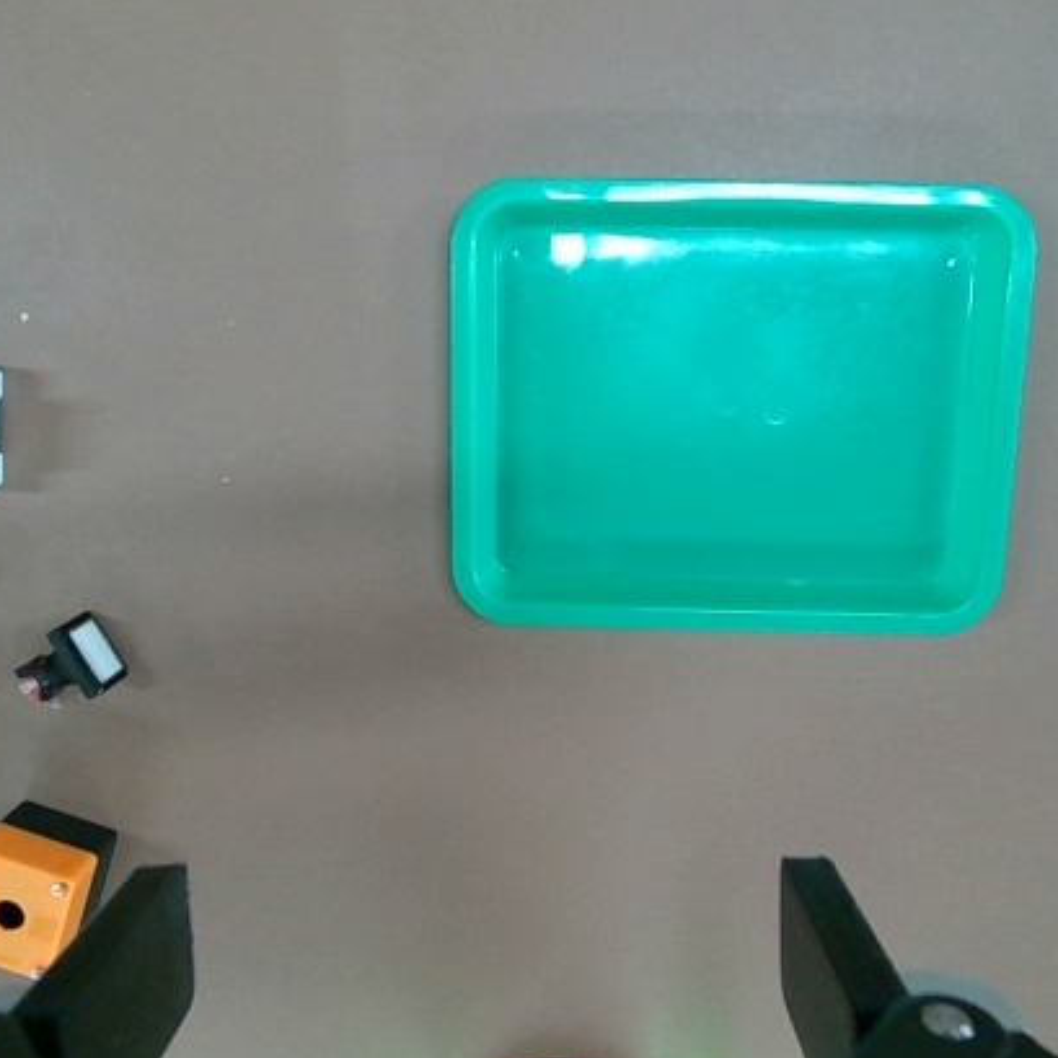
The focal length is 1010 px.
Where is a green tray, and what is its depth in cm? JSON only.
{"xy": [738, 394], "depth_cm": 61.0}
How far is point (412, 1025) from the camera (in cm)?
70.4
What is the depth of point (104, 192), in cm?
60.1
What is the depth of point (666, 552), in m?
0.630
